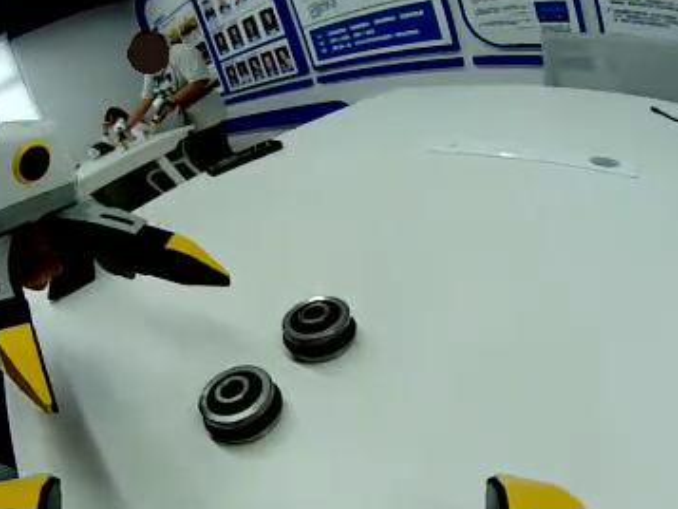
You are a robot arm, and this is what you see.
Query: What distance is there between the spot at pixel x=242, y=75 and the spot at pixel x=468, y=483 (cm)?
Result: around 366.2 centimetres
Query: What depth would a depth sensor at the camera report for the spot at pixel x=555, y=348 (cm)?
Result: around 19.2 centimetres
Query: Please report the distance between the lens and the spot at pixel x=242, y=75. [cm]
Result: around 326.3 centimetres
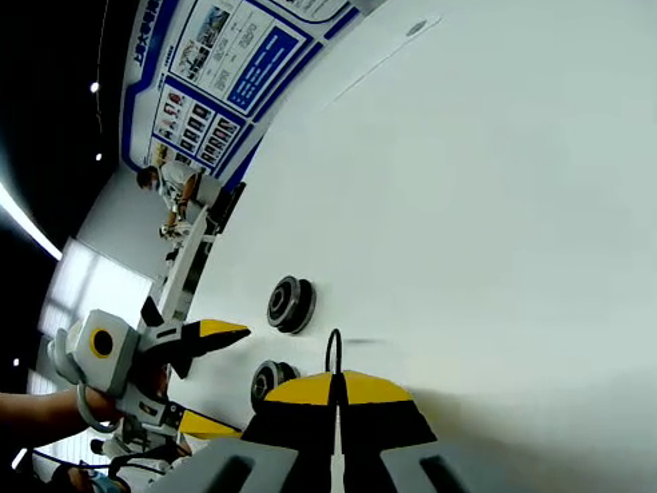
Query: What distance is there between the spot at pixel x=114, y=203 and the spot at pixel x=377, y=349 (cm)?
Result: around 496.3 centimetres
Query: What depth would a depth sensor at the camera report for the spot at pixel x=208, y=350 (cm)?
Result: around 23.4 centimetres
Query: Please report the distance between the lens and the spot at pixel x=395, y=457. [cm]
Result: around 5.2 centimetres
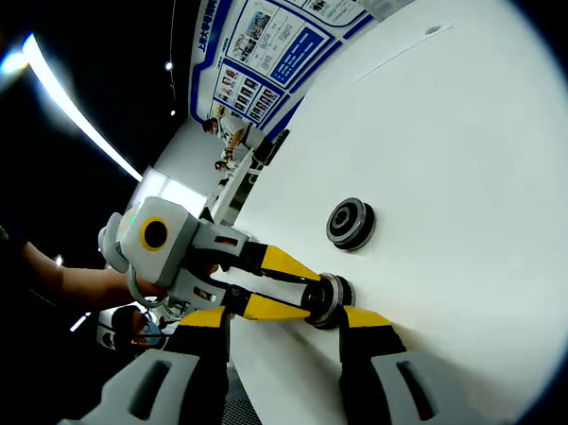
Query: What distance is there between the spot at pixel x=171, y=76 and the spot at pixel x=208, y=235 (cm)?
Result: around 391.5 centimetres
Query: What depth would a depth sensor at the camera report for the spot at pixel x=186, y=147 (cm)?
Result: around 409.7 centimetres
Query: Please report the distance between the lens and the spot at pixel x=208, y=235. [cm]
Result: around 17.5 centimetres
